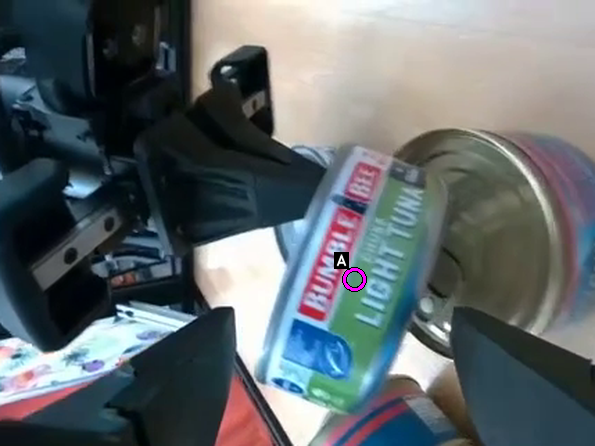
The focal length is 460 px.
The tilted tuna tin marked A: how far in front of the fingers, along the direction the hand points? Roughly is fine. ~13 millimetres.
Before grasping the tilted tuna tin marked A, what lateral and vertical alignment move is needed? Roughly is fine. Right: 2 millimetres, then up: 7 millimetres.
